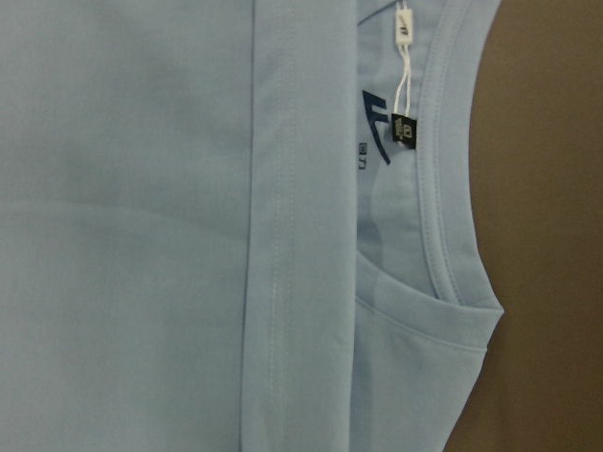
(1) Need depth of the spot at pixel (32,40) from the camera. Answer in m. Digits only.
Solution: 0.223
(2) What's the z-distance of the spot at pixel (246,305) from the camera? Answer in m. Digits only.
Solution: 0.202
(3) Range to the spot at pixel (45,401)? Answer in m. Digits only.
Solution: 0.200
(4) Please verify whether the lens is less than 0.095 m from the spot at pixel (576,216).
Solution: nope
